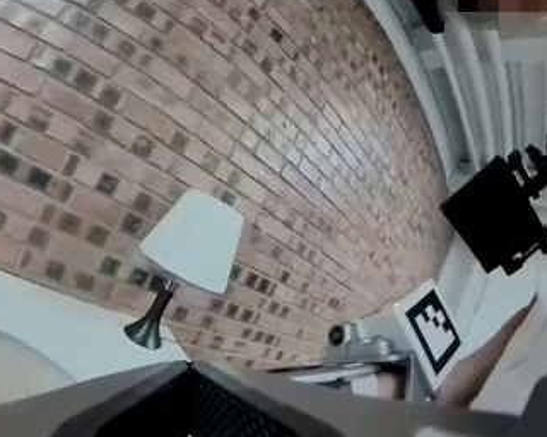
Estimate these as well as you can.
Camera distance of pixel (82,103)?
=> 41.6 cm
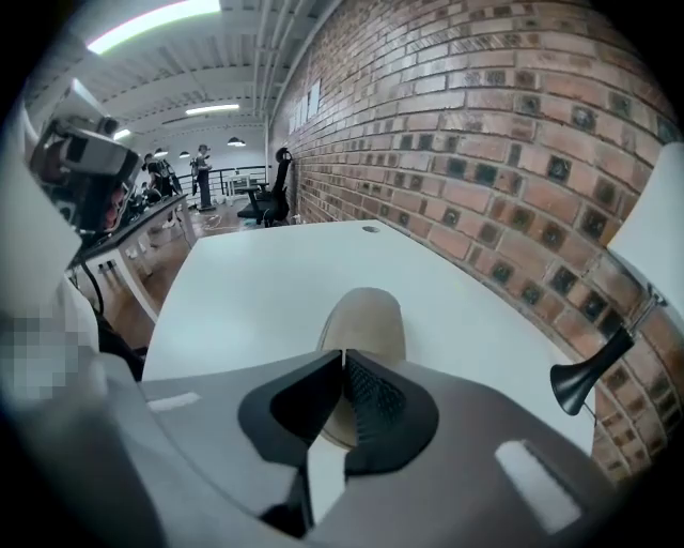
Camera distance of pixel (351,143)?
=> 62.8 cm
